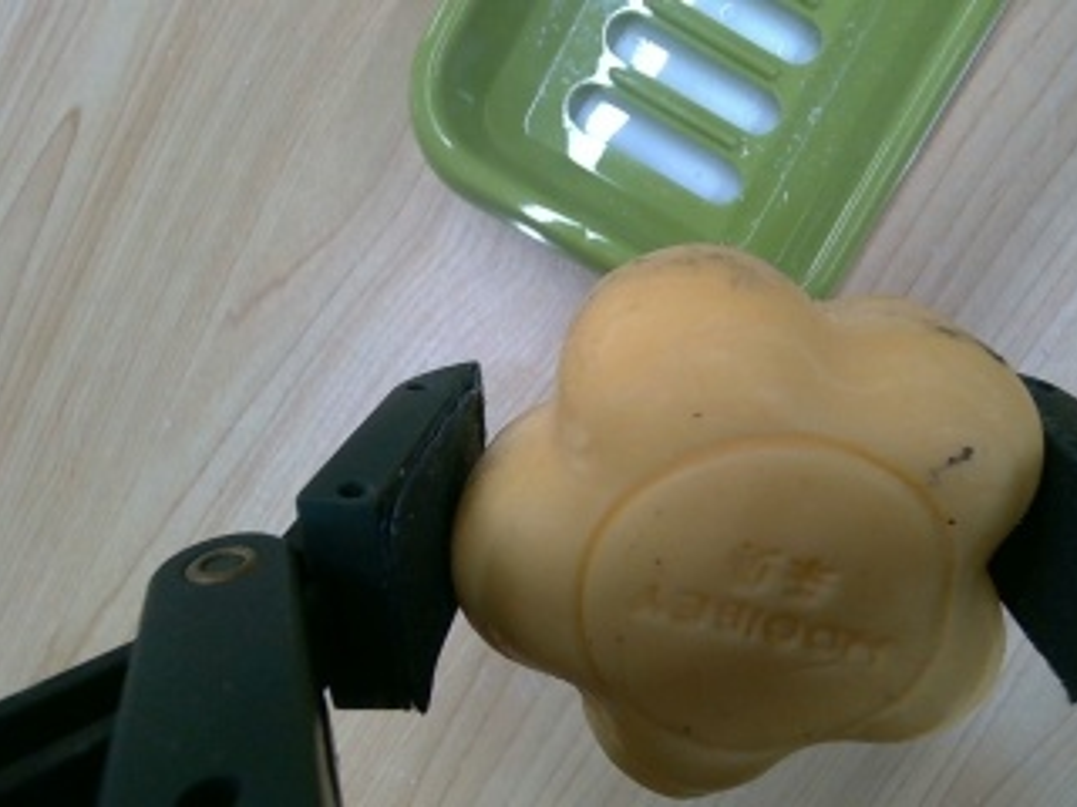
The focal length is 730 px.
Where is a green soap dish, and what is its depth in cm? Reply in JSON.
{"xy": [651, 126], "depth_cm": 16.5}
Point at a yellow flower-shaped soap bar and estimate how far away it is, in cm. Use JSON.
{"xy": [738, 512], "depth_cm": 6.1}
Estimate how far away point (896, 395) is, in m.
0.064
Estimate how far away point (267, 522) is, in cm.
19.0
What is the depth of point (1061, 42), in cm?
16.7
